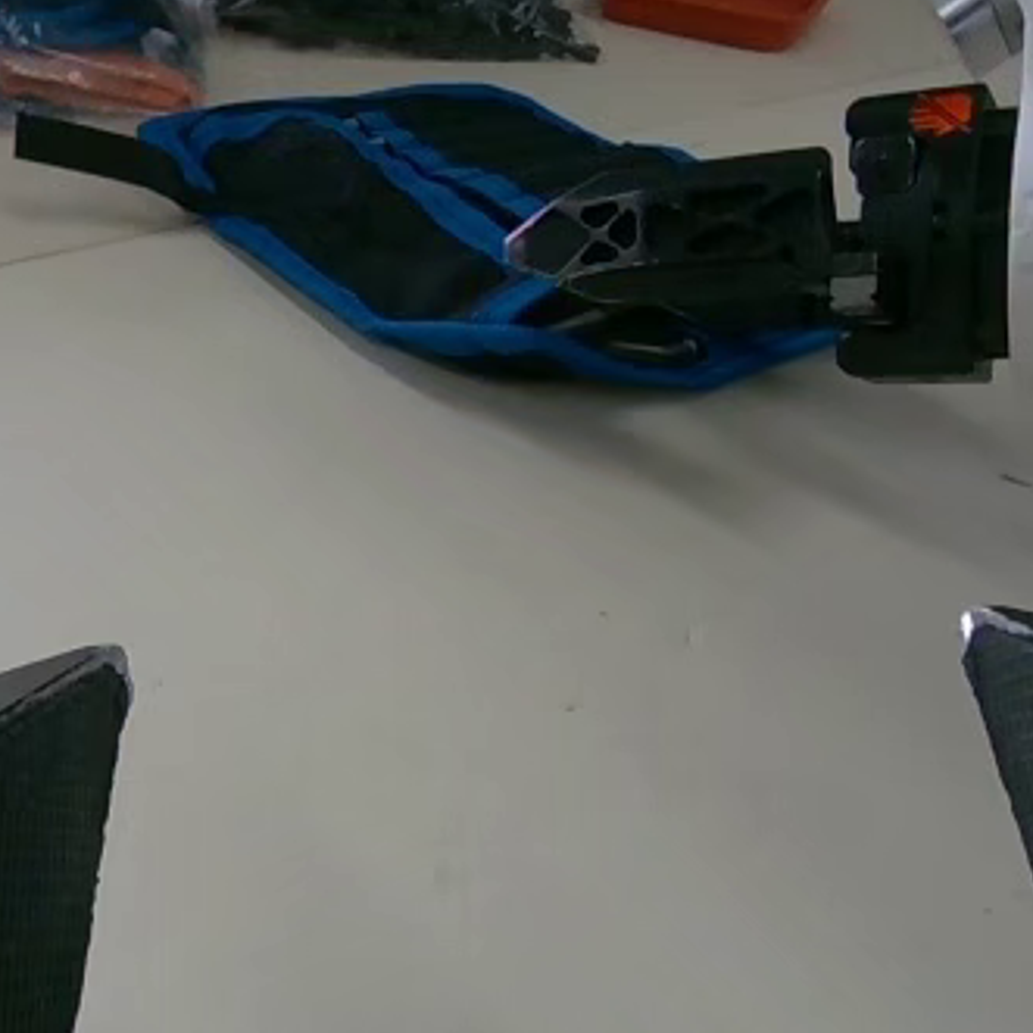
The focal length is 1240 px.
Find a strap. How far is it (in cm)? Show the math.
Pixel: (48, 141)
Edges: (18, 129), (188, 182)
Size in the image = √((188 − 18)² + (182 − 129)²) = 178 px
Actual size ≈ 5.4 cm
Depth = focal length × actual size ÷ size in the image = 1240 × 5.4 ÷ 178 = 37.6 cm
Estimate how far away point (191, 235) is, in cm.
36.1
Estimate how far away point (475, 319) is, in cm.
30.8
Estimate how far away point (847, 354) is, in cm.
27.3
